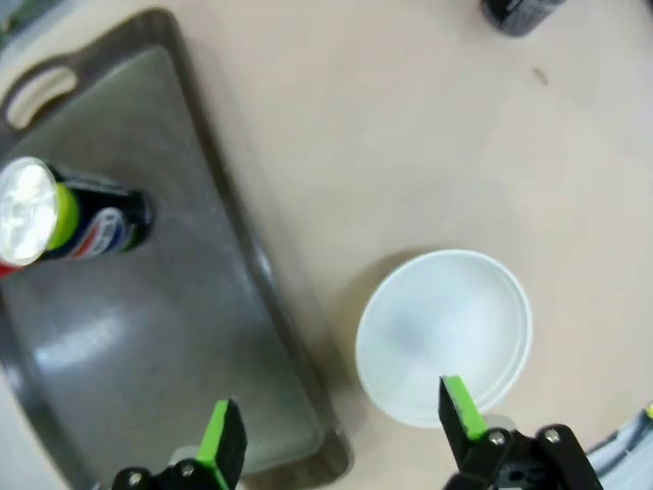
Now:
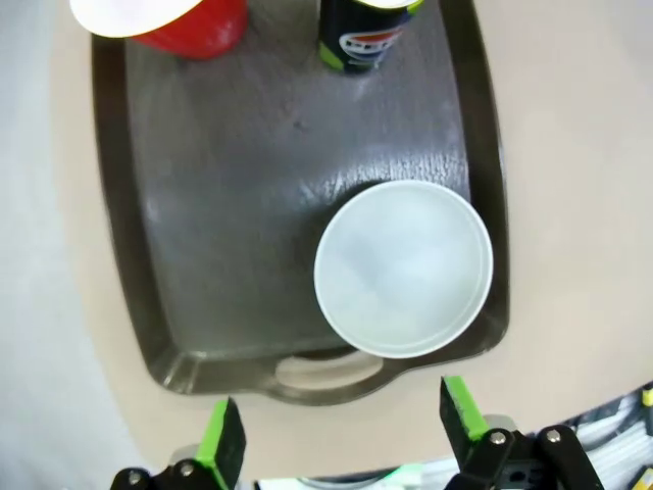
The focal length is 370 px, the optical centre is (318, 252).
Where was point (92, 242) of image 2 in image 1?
[0, 412]
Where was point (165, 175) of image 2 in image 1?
[17, 358]
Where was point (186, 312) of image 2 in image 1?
[74, 459]
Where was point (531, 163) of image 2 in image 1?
[343, 246]
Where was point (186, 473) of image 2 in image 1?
on the gripper
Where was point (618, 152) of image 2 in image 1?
[497, 166]
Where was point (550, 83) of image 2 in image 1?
[350, 128]
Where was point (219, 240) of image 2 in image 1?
[69, 404]
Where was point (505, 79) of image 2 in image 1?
[277, 157]
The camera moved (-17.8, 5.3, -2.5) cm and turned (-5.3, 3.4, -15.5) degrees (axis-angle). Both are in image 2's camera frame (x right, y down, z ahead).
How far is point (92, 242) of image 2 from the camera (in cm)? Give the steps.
In image 1: (0, 412)
Lens distortion: too large to triangulate
Depth ≈ 25.6 cm
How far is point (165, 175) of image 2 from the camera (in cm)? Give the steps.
In image 1: (17, 358)
Lens distortion: too large to triangulate
Depth ≈ 25.2 cm
